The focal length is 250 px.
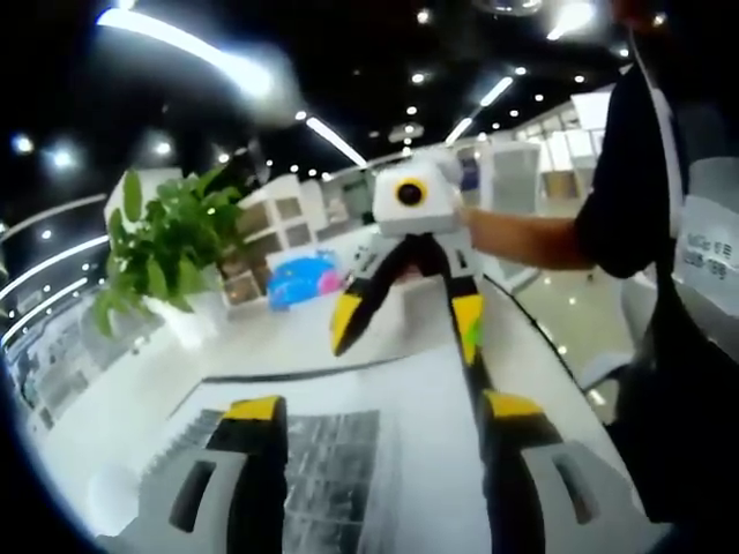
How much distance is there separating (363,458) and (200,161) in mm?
4318

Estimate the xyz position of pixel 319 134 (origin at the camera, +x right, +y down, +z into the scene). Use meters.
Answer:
(-1.047, -2.586, 3.617)

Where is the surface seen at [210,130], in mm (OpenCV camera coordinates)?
(-2295, -2071, 2260)

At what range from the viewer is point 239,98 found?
77.99 inches

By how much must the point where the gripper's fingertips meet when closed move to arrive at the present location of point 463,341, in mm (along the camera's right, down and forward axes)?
(61, -10, 38)

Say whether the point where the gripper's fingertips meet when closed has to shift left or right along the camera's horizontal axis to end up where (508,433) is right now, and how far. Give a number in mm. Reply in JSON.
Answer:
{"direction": "right", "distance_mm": 49}

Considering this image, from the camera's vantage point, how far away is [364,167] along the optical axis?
4.74 metres

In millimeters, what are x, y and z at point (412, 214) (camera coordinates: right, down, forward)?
(28, -59, 204)

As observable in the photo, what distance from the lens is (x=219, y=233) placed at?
0.37 metres

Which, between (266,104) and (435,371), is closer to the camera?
(435,371)

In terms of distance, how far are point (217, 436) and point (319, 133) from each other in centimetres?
449.9

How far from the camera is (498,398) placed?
92 millimetres

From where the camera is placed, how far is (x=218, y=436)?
65 mm

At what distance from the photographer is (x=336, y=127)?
3.60 meters

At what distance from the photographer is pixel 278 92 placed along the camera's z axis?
221.3cm

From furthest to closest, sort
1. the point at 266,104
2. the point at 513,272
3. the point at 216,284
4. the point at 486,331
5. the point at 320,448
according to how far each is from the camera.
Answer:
the point at 266,104, the point at 513,272, the point at 216,284, the point at 486,331, the point at 320,448

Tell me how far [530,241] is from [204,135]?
384.4 cm

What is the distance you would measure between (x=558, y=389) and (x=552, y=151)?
5.88 metres

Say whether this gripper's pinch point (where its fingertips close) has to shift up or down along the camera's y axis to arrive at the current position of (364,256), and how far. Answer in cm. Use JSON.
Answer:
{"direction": "up", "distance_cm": 7.5}

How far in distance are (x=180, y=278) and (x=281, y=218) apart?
10.07 inches

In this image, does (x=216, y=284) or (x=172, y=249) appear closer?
(x=172, y=249)

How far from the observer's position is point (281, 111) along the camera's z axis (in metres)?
2.62

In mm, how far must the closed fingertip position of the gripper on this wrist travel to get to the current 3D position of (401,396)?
49

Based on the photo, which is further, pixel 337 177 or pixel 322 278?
pixel 337 177

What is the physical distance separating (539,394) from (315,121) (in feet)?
13.69

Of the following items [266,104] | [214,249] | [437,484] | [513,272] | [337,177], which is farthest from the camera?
[337,177]

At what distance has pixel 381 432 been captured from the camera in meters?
0.13
